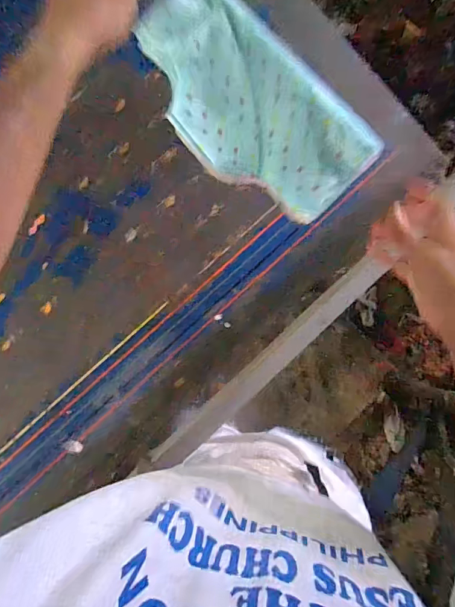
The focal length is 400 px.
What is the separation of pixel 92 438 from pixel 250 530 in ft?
1.071

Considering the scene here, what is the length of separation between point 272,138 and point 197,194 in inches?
5.84

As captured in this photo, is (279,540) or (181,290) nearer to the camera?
(279,540)

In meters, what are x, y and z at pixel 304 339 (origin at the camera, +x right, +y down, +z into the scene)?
(0.118, 0.055, 0.623)

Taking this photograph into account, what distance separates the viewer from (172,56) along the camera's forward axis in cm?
48.8

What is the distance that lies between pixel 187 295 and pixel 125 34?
325 millimetres

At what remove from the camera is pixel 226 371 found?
1.982 feet

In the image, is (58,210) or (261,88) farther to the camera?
(58,210)

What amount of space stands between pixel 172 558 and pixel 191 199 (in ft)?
1.485

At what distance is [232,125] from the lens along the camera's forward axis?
19.30 inches

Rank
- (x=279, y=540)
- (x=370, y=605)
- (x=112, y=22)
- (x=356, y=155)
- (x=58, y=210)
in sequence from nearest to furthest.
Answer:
(x=370, y=605), (x=279, y=540), (x=112, y=22), (x=356, y=155), (x=58, y=210)

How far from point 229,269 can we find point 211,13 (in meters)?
0.323

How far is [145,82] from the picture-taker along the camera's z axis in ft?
1.930

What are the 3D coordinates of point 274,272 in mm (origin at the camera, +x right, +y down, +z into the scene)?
(71, -48, 613)

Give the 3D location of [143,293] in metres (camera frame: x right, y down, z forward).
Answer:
(-0.122, -0.014, 0.585)

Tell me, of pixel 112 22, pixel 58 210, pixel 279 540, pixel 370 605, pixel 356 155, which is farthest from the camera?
pixel 58 210

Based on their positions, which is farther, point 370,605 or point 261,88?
point 261,88

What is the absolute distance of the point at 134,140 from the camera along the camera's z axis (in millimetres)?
591

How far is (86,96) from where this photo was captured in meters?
0.581

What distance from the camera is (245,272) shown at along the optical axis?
607mm

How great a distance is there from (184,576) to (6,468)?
0.405 m

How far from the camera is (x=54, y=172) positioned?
0.567 meters

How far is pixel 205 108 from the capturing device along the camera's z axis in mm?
489
